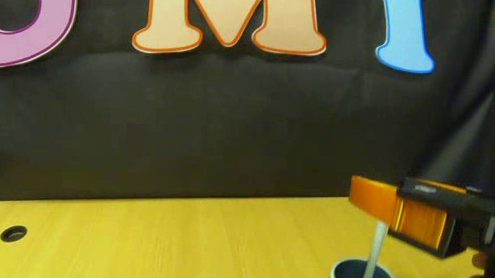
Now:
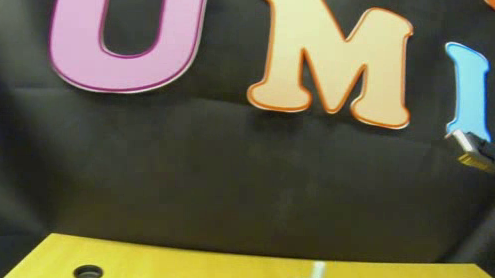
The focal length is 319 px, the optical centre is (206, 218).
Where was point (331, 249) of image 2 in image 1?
[262, 184]
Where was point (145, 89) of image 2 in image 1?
[36, 56]
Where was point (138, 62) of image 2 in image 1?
[26, 34]
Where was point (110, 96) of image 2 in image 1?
[8, 69]
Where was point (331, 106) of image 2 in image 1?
[227, 40]
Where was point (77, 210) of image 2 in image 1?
[6, 177]
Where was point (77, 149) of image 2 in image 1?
out of view
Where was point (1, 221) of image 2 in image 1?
out of view
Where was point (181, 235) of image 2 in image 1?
[100, 187]
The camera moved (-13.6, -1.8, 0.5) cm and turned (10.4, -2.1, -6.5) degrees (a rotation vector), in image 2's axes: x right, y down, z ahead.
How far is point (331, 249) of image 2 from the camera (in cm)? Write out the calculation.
In image 1: (262, 184)
Lens distortion: too large to triangulate
Estimated depth ≈ 65.6 cm
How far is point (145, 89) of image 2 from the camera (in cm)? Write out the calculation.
In image 1: (36, 56)
Lens distortion: too large to triangulate
Estimated depth ≈ 47.9 cm
